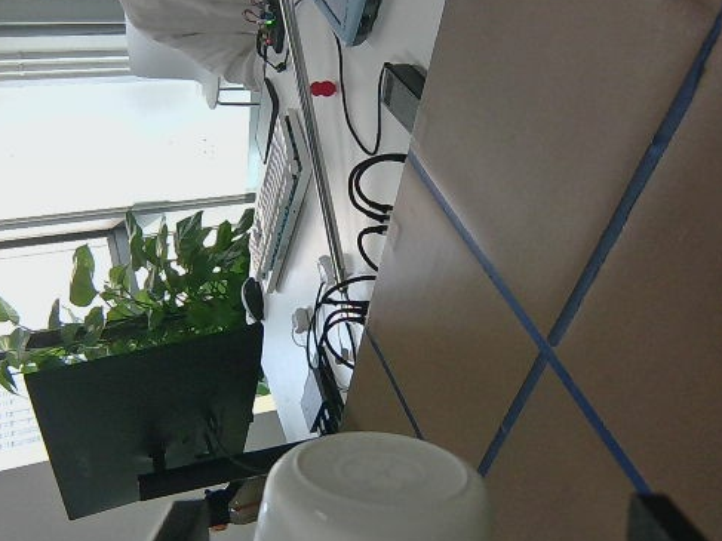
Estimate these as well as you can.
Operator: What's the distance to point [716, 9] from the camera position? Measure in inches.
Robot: 12.5
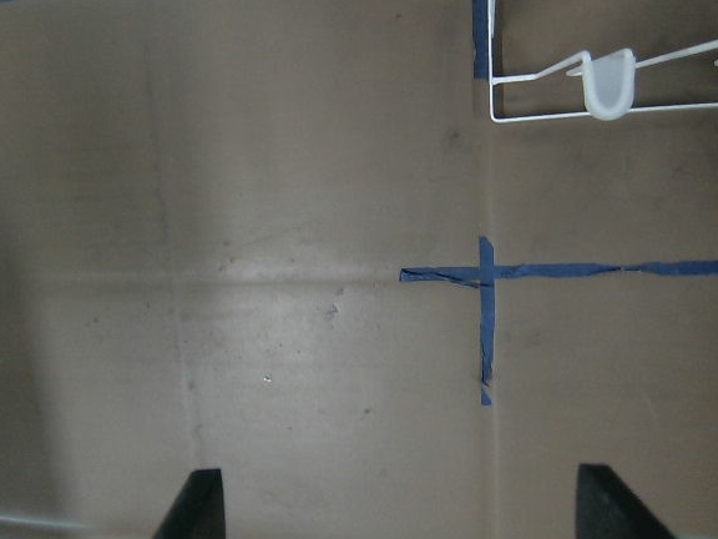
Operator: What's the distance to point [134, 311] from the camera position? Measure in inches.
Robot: 19.1
